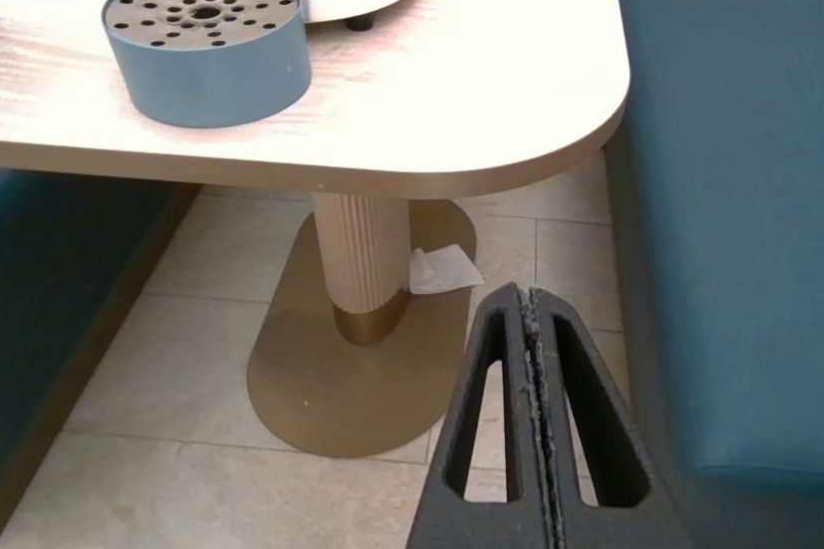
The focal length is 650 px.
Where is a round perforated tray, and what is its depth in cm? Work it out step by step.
Pixel: (192, 11)
Opposite edges: (105, 11), (298, 11)
Apparent span = 298 - 105 = 193 px
Real span ≈ 11.7 cm
Depth = focal length × real span / apparent span = 650 × 11.7 / 193 = 39.4 cm
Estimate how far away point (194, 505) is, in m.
1.016
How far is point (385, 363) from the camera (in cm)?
121.6
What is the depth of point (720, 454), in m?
0.622
